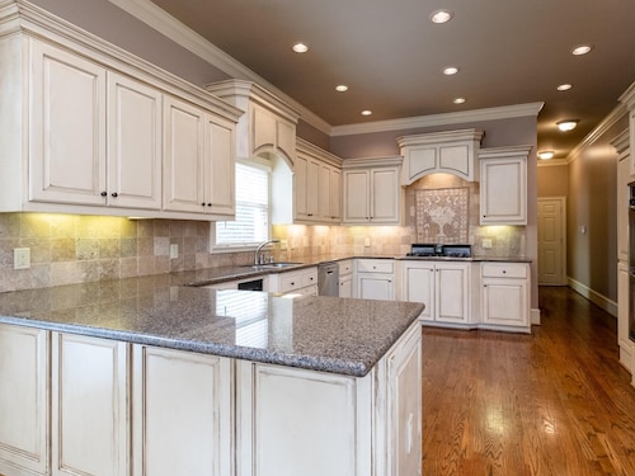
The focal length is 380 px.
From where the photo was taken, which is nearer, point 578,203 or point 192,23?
point 192,23

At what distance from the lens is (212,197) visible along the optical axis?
9.99 feet

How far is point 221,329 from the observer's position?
4.14 ft

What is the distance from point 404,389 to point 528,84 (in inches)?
168

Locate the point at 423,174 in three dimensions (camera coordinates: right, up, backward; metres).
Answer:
(1.47, 0.88, -5.17)

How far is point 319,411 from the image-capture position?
1.22 meters

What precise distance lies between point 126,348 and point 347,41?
10.0 ft

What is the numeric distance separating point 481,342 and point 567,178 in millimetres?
6224

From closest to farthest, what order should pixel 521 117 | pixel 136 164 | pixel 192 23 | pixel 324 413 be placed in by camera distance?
1. pixel 324 413
2. pixel 136 164
3. pixel 192 23
4. pixel 521 117

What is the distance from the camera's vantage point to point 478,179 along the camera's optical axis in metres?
4.98

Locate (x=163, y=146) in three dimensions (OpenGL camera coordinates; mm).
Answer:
(-1032, 616, -2594)

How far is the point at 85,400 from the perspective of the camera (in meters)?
1.66

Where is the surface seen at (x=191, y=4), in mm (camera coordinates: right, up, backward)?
(-943, 1756, -2871)

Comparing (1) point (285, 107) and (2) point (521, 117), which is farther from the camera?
(2) point (521, 117)

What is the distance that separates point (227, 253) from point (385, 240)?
2.83 meters

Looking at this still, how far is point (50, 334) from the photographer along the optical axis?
5.72 ft

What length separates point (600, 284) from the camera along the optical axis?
6.35 m

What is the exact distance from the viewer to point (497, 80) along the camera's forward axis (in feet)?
13.7

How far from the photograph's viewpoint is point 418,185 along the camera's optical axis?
5641 mm

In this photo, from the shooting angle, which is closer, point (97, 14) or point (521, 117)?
point (97, 14)

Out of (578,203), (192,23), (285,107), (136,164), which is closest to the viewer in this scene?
(136,164)

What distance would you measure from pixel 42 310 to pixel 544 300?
7710mm

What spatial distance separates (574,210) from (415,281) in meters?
5.13
